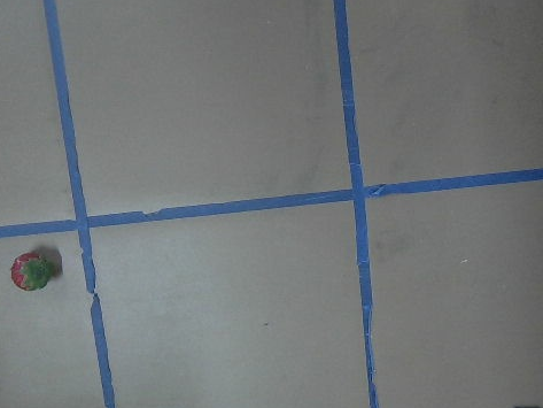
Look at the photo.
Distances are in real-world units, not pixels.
straight-line distance the spot at (272, 264) to the spot at (185, 16) = 22.4 centimeters
distance camera to the spot at (272, 264) = 47.4 centimeters
the spot at (447, 264) depth value = 46.5 centimeters
the spot at (121, 117) range from camera = 47.2 centimeters
